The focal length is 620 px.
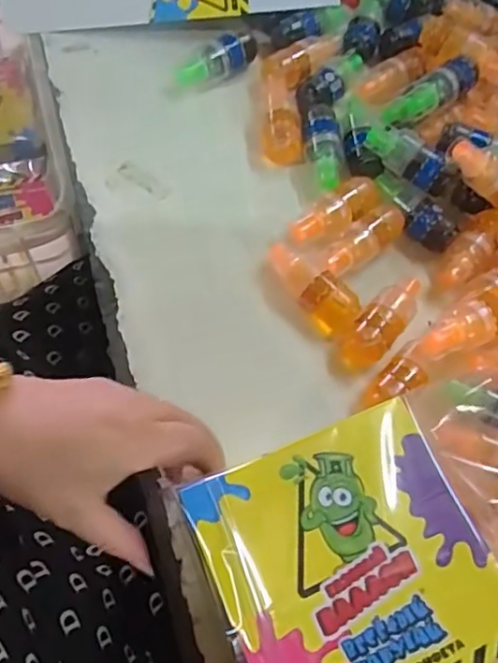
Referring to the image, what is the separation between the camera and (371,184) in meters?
0.48

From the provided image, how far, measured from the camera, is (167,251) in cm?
47.2

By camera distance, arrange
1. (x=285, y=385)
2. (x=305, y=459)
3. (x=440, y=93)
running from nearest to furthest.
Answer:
1. (x=305, y=459)
2. (x=285, y=385)
3. (x=440, y=93)

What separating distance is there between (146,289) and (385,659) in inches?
11.32

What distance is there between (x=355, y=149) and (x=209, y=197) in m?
0.12

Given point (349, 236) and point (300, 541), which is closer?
point (300, 541)

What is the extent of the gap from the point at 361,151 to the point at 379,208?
5.2cm

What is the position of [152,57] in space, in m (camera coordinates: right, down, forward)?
(-0.085, -0.240, 0.539)

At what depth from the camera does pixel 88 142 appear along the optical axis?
1.640 ft

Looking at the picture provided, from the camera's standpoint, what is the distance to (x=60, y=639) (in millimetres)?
327

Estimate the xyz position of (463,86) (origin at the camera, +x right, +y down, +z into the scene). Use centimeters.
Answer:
(17.7, -20.2, 50.4)

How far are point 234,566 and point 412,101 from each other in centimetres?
39.0

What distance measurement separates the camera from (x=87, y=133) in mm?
505

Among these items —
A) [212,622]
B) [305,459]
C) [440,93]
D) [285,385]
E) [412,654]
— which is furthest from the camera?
[440,93]

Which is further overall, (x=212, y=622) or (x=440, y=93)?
(x=440, y=93)

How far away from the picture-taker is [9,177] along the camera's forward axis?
2.277ft

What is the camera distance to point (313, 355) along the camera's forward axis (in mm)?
444

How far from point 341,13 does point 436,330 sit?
32.9cm

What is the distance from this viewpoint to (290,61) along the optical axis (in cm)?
53.0

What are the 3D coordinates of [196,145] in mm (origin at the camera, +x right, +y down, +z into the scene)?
(-43, -152, 504)

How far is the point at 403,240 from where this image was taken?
48.3 cm

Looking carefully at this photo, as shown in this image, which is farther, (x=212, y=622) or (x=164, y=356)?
(x=164, y=356)

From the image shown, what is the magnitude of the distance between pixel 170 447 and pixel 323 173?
26.5 cm
